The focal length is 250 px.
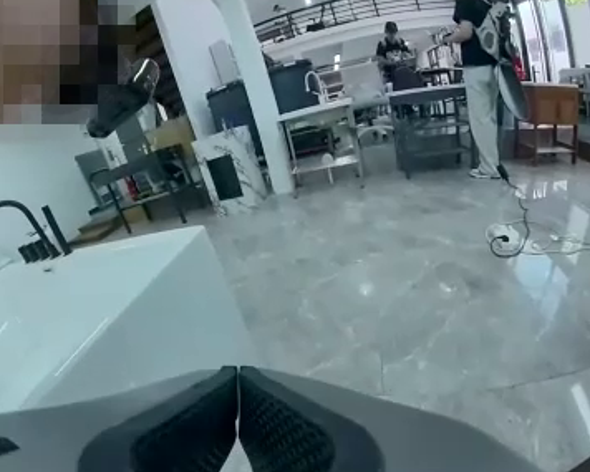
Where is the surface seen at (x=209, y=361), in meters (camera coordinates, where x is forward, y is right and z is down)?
(0.519, -0.190, 0.297)

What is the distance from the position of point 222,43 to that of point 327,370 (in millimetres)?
4281

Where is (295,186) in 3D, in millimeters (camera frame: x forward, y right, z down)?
(2773, 17, -550)

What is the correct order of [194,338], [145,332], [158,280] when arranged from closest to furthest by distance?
1. [145,332]
2. [158,280]
3. [194,338]

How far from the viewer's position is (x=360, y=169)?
2.359 meters

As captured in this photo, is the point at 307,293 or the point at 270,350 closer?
the point at 270,350

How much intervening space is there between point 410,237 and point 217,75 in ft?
11.915

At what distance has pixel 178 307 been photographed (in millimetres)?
438

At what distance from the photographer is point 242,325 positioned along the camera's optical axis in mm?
725

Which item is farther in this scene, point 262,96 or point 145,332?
point 262,96

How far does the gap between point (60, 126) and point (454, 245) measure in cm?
556.6

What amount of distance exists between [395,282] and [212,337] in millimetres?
871

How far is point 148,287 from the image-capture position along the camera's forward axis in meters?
0.367

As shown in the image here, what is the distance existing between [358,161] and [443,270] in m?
1.494

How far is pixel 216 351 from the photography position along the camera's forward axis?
0.554 metres

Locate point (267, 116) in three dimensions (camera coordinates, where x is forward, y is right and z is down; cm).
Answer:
(241.7, -24.4, -121.9)

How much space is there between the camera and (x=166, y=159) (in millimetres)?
2439

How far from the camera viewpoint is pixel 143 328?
0.340 m

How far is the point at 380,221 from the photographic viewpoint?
170.5cm

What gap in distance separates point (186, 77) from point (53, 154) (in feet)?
9.280

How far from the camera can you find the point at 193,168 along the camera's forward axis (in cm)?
295.5

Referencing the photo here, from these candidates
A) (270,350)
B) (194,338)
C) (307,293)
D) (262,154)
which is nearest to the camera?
(194,338)

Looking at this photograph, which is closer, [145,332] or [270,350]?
[145,332]
